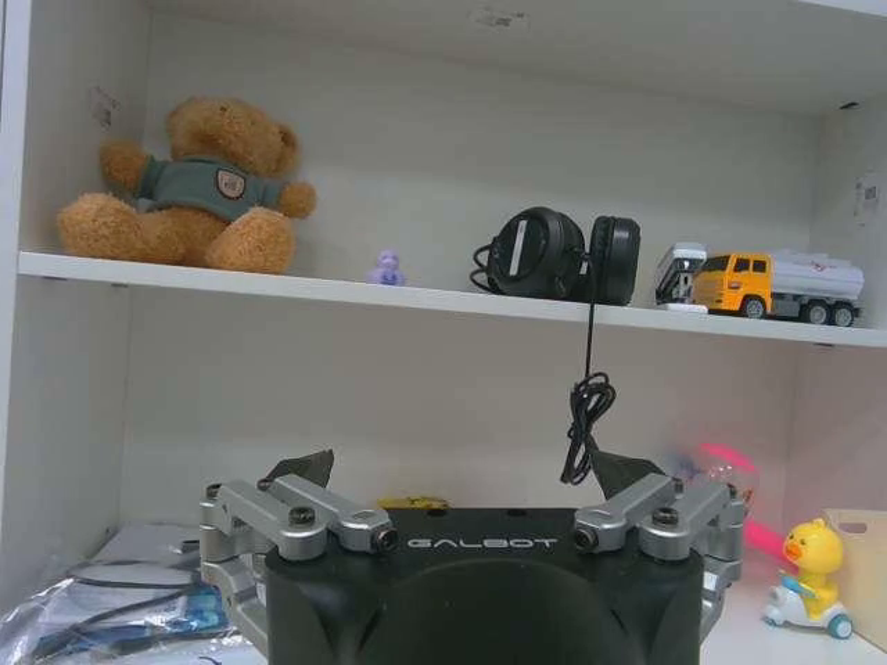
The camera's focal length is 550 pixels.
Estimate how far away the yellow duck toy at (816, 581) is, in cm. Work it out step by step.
Actual span ≈ 11.1 cm
Opposite edges: (807, 625), (828, 526)
Span in the image = √((828 - 807)² + (625 - 526)²) = 101 px
Depth = focal length × actual span / span in the image = 550 × 11.1 / 101 = 60.4 cm
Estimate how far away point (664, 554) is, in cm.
12.3
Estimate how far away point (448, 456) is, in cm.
75.3
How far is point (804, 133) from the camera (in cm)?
81.8
